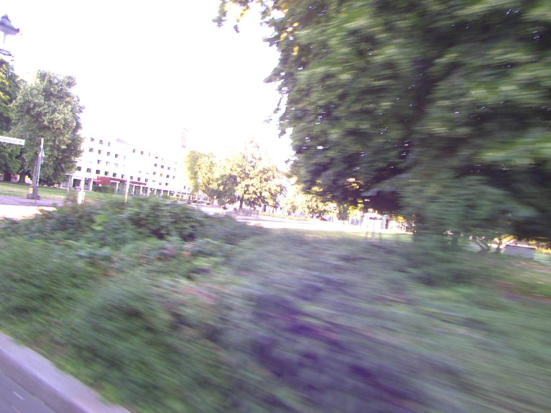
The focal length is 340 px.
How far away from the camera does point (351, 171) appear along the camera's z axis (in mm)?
7405

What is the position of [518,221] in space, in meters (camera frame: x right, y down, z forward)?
(3.18, 0.19, 4.56)

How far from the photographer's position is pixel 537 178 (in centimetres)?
441

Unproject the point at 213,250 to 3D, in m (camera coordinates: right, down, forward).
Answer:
(-0.87, 0.59, 4.74)

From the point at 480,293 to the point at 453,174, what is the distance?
1722 millimetres

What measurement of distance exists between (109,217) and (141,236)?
1390mm

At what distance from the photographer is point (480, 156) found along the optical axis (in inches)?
171

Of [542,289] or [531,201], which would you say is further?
[542,289]

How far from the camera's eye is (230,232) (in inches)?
243

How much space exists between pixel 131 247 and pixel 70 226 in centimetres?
132

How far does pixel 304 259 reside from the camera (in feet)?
14.8

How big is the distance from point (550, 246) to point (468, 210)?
1100 mm

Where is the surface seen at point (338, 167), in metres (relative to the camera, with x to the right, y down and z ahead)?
(1.38, -0.83, 7.58)

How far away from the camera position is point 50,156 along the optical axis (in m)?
24.6

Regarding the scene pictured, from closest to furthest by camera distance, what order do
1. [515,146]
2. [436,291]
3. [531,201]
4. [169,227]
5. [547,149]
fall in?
[436,291], [547,149], [515,146], [531,201], [169,227]

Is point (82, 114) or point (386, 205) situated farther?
point (82, 114)

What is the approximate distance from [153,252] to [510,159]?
4.77m

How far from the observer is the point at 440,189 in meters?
4.55

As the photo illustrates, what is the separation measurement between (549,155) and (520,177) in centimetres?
104

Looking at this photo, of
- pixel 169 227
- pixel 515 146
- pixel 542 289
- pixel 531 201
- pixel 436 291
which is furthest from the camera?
pixel 542 289

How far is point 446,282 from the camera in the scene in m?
3.59

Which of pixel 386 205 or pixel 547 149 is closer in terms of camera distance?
pixel 547 149

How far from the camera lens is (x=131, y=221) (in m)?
5.81
